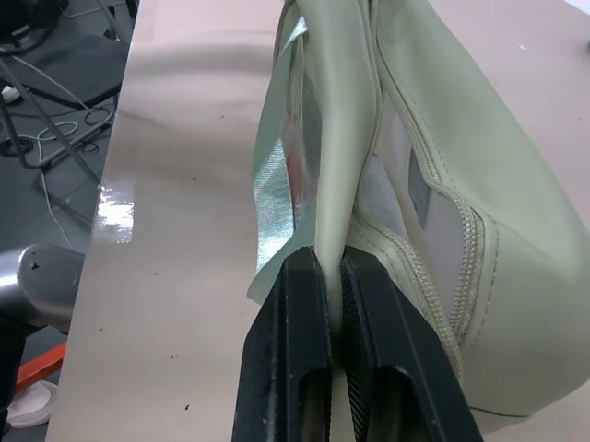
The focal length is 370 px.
depth of the zipper near [465, 267]: 0.09 metres.
depth of the point at [76, 325]: 0.23 metres.
depth of the point at [165, 365]: 0.22 metres.
depth of the point at [201, 141]: 0.36 metres.
depth of the point at [446, 365]: 0.06 metres.
depth of the point at [371, 345]: 0.06 metres.
which nearer the point at [373, 345] or the point at [449, 170]: The point at [373, 345].
